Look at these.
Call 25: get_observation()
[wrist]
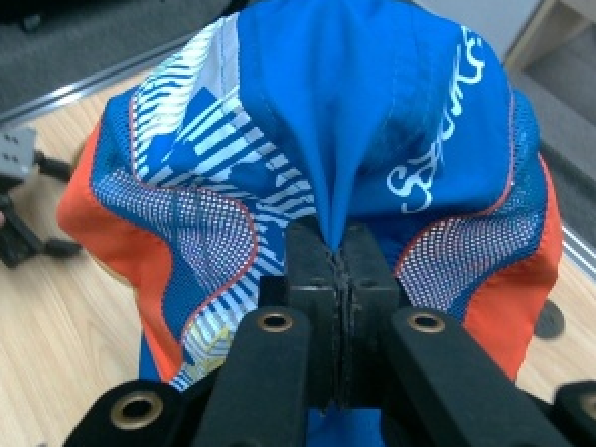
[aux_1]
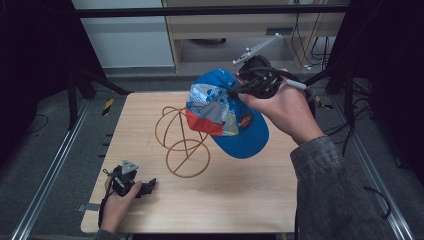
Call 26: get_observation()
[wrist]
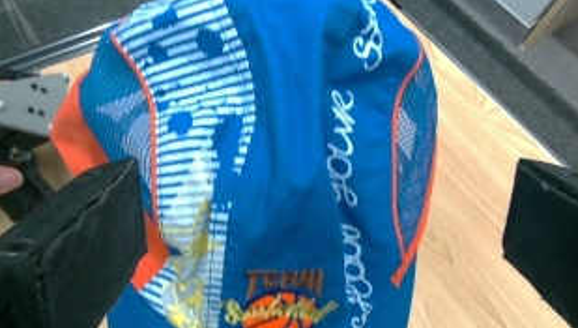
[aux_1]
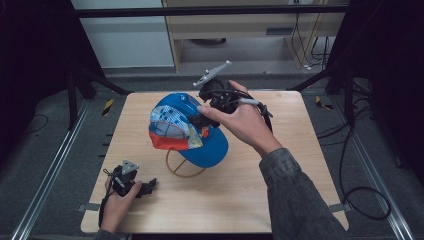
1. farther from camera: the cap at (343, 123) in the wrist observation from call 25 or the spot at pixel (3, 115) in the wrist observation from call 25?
The spot at pixel (3, 115) in the wrist observation from call 25.
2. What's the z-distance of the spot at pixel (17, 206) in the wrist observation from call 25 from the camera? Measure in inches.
18.2 inches.
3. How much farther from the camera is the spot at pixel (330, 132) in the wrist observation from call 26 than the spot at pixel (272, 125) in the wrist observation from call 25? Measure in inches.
2.2 inches.
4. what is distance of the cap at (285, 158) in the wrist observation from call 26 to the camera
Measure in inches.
5.4 inches.
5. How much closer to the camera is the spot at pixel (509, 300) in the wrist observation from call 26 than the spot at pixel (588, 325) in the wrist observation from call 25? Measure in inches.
3.8 inches.
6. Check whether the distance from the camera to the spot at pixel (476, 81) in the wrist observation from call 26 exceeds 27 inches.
Yes.
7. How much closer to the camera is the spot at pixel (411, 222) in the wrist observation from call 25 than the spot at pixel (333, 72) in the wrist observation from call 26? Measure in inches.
1.8 inches.
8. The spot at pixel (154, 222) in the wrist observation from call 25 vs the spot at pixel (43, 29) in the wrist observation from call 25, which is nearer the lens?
The spot at pixel (154, 222) in the wrist observation from call 25.
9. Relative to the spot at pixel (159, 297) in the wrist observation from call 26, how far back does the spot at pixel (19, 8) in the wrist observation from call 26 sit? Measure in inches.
44.0 inches.
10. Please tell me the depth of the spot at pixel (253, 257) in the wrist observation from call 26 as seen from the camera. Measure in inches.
5.8 inches.
